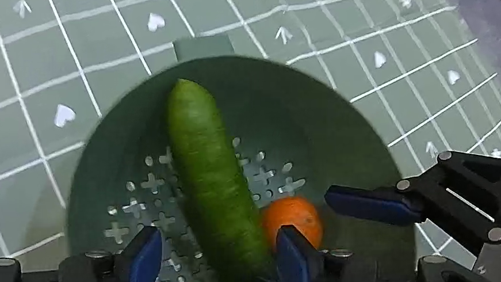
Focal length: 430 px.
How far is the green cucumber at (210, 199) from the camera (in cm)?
24.3
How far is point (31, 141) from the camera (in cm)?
26.7
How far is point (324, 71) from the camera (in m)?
0.356
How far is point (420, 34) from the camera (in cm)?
42.2
